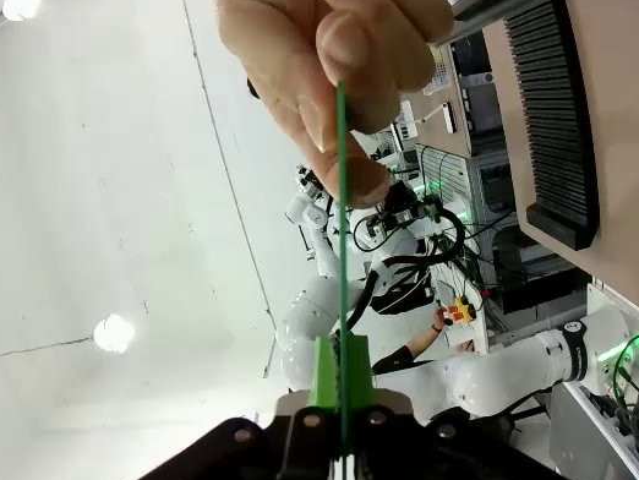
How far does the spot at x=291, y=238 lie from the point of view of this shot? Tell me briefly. Approximately 5.63 m.
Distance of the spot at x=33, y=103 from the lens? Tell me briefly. Roughly 4.75 m from the viewpoint.
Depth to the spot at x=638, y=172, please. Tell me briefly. Around 0.44 m.
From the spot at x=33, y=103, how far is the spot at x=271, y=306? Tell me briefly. Just about 4.27 m.
